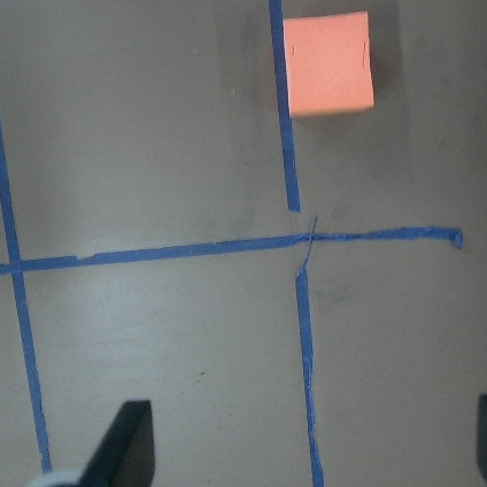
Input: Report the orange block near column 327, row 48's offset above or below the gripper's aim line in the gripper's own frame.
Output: 154 millimetres up
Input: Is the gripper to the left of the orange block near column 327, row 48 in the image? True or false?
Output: true
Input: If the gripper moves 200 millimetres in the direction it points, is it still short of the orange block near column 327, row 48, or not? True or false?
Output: true
